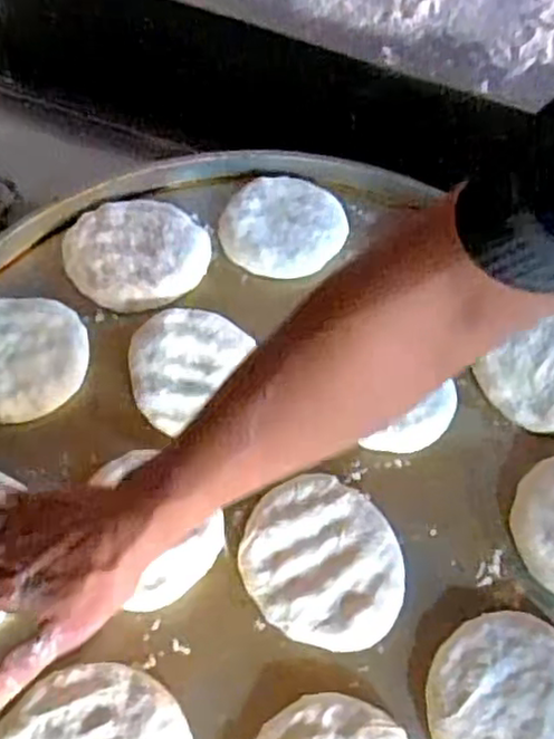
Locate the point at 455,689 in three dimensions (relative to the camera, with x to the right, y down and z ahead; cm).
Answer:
(11.3, 20.5, 47.9)

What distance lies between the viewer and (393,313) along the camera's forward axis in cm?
36.0

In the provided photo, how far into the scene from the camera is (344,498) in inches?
20.88

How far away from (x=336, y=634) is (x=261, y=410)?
187 mm

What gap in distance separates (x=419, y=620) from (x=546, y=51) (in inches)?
18.82

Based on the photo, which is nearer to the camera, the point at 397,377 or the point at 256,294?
the point at 397,377

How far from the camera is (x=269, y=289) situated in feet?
2.094

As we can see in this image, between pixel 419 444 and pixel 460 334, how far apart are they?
0.224m

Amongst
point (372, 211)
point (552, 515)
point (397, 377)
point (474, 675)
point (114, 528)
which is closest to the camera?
point (397, 377)

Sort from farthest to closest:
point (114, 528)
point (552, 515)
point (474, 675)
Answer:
point (552, 515), point (474, 675), point (114, 528)

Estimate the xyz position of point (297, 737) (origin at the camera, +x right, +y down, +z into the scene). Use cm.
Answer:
(1.2, 22.4, 45.4)

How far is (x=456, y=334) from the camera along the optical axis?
1.187 feet

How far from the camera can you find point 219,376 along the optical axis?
1.870 ft

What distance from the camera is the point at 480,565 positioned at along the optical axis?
1.748 feet

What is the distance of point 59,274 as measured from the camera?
0.621 metres

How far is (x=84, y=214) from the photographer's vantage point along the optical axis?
0.638 metres

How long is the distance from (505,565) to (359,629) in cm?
11.9

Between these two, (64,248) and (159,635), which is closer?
(159,635)

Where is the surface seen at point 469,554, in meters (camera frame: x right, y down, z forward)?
(0.137, 0.133, 0.540)

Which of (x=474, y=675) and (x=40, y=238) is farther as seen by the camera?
(x=40, y=238)

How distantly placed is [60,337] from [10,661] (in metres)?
0.233

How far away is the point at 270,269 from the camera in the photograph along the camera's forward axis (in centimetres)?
62.6

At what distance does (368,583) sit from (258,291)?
26.3 cm
